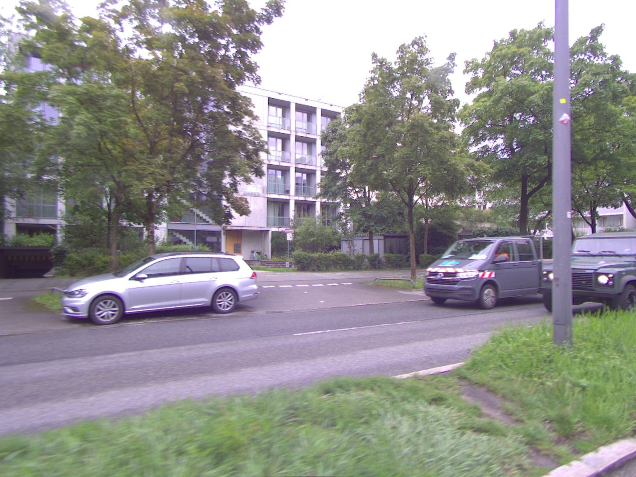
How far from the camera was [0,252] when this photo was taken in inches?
953

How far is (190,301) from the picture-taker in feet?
30.5

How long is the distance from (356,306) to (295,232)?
19665 mm

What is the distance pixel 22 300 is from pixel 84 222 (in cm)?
1737

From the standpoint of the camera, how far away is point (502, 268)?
1100 centimetres

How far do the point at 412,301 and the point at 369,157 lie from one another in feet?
23.5

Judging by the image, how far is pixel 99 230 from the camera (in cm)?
2479

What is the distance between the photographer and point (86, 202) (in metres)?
22.9

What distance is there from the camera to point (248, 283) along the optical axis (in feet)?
33.5

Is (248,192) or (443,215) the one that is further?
(248,192)

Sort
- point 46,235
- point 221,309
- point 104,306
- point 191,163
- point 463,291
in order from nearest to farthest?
point 104,306
point 221,309
point 463,291
point 191,163
point 46,235

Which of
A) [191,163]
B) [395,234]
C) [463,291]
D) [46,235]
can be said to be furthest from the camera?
[395,234]

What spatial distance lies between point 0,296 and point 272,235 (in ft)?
83.7

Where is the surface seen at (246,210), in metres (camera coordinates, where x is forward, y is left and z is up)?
(13.05, 2.41, 0.91)

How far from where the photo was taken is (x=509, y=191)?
38.0 meters

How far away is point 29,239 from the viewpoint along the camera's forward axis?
1005 inches

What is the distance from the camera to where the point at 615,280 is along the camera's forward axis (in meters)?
8.72

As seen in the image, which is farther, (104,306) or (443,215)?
(443,215)

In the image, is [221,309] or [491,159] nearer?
[221,309]

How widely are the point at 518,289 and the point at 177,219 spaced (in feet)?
92.0

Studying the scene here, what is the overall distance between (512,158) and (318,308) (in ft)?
47.1

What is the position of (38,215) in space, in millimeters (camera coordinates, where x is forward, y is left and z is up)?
(28829, 20813, 1650)

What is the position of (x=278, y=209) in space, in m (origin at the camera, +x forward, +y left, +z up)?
(41.96, 4.28, 3.01)
